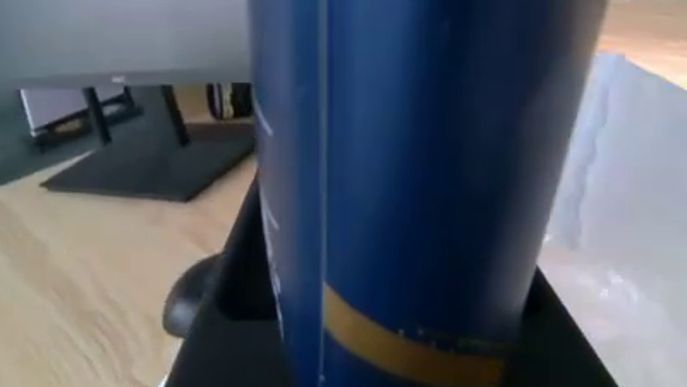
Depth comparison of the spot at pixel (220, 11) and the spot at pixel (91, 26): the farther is the spot at pixel (91, 26).
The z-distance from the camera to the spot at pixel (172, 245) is 48.5 centimetres.
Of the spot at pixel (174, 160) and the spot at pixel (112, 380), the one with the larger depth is the spot at pixel (174, 160).
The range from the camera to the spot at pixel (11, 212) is 59.6 centimetres.
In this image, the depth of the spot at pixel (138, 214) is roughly 55.2 centimetres.
